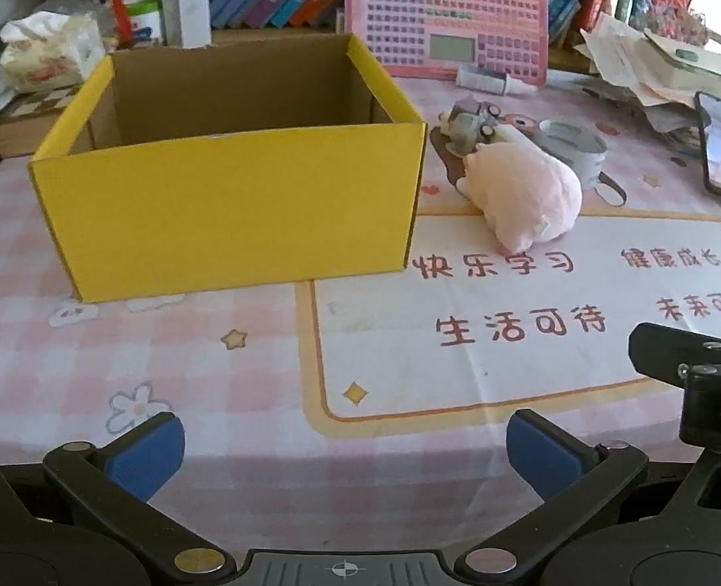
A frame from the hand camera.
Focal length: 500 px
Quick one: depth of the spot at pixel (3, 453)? 22.9 cm.
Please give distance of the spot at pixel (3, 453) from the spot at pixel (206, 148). 22.1 cm.
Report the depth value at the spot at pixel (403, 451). 25.9 cm.
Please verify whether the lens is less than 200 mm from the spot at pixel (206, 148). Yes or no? No.
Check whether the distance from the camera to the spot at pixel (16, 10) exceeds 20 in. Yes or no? Yes.
